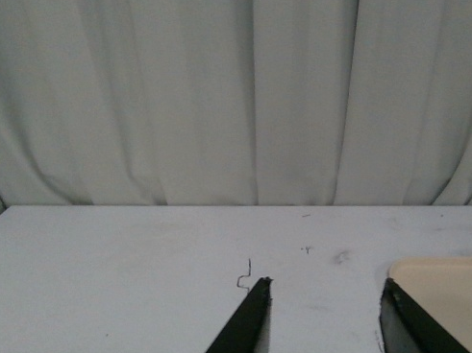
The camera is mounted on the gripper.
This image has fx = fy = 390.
left or right for the plate @ 457,286 Right.
What is the depth gap between the gripper fingertips and the plate @ 457,286, along the approach direction only? 10.6 in.
